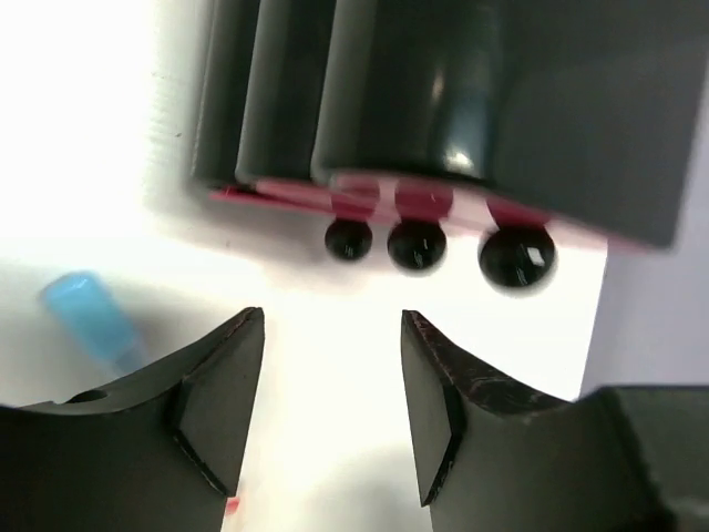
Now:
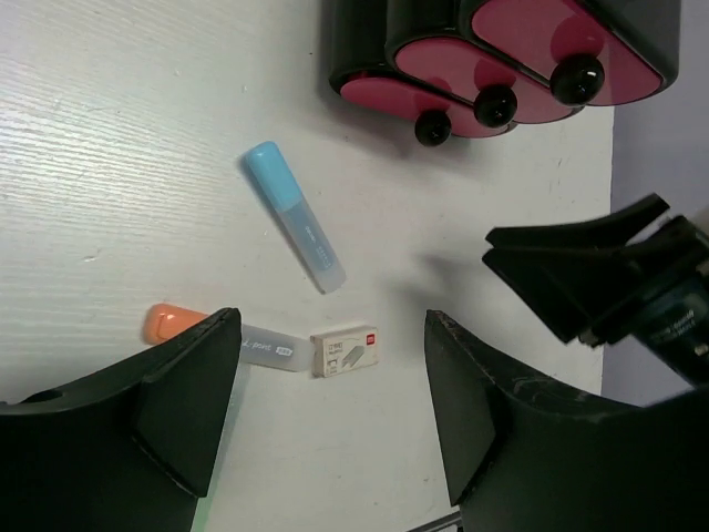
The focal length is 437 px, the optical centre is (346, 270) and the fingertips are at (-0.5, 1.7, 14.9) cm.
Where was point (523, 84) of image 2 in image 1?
[453, 226]
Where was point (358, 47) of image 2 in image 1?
[225, 154]
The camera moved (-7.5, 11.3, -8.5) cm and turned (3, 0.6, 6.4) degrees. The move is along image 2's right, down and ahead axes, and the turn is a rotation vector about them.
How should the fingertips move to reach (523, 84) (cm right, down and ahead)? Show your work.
Same point in image 1: (453, 226)
Lens distortion: small
Without the rotation = (453, 226) rotated by (-3, -0.6, -6.4) degrees = (443, 238)
Shift in y = 238 - 84 = 154 px
Pixels from centre = 238 - 270 = -32 px
Depth = (focal length * move down - pixels from centre * move ahead) / shift = (437 * 11.3 - (-32) * (-8.5)) / 154 = (4938.1 - 272) / 154 = 4666.1 / 154 = 30.3 cm
Right of the camera ≈ 12.4 cm
Down from the camera ≈ -13.0 cm
From the fingertips = (right, down, depth) - fingertips = (12.4, -13.0, 30.3) - (-0.5, 1.7, 14.9) = (12.9, -14.7, 15.4) cm
Between the fingers? no
